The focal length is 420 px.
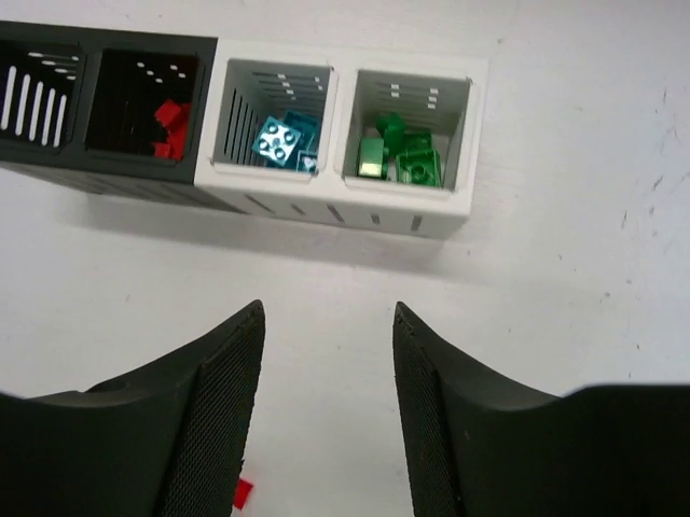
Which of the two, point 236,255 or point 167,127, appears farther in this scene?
point 236,255

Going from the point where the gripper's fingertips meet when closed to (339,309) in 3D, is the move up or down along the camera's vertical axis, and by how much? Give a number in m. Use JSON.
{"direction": "down", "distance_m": 0.026}

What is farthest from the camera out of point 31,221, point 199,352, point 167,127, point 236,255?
point 31,221

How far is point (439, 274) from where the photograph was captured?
1.297 ft

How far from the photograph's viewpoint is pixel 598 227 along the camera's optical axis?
0.38 m

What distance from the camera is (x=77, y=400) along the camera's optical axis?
0.214ft

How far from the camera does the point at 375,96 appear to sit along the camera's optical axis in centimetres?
31.6

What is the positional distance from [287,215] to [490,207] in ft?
0.61

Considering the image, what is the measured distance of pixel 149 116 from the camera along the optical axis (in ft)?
1.21

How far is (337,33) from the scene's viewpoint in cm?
41.8

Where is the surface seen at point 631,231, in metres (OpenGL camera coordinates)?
(0.258, 0.031, -0.377)

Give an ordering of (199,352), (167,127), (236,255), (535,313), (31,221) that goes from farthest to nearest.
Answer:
(31,221) → (236,255) → (535,313) → (167,127) → (199,352)

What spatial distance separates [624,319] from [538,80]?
234mm

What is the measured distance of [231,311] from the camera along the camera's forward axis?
1.372 ft

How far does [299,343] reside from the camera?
1.340 ft

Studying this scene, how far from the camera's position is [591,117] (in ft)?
1.27

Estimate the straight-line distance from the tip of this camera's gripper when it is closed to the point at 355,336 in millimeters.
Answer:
259

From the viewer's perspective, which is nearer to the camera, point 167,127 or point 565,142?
point 167,127

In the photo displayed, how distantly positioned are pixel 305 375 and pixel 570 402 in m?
0.38

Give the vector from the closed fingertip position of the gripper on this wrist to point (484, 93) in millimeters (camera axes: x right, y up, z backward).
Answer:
(96, 128, -122)

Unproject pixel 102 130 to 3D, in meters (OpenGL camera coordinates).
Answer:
(-0.184, 0.102, -0.317)

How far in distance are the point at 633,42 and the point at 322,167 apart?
33.1cm

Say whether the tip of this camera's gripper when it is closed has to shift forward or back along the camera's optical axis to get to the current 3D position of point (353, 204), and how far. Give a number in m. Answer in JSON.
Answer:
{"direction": "forward", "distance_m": 0.130}

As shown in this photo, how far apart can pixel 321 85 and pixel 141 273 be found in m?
0.27

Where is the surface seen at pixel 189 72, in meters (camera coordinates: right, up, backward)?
(-0.119, 0.147, -0.321)

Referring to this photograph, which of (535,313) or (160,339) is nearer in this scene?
(535,313)

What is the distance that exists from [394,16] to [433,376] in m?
0.42
